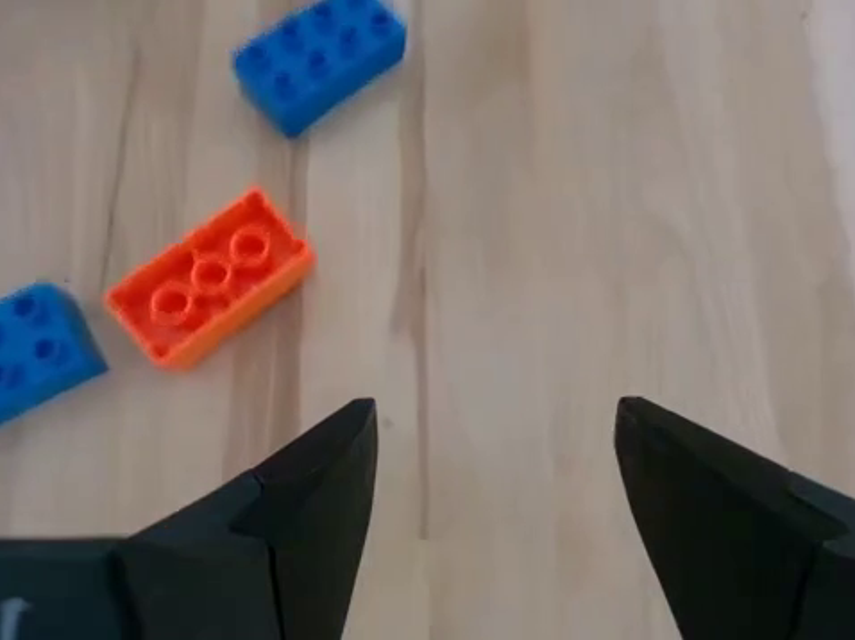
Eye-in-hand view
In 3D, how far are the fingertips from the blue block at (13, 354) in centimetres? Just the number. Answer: 16
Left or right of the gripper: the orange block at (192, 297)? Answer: left
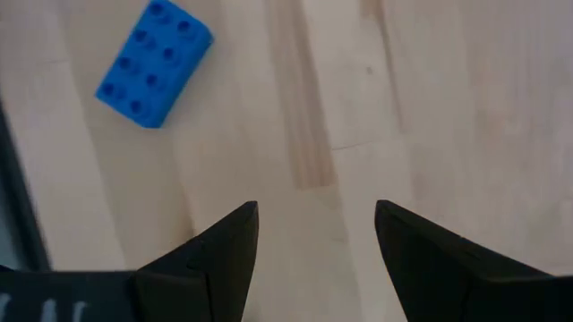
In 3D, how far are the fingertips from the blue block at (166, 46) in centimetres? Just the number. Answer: 11
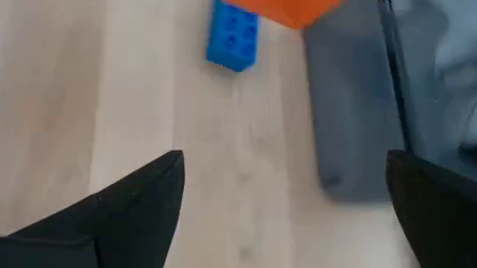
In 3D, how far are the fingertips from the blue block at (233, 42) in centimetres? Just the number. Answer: 15
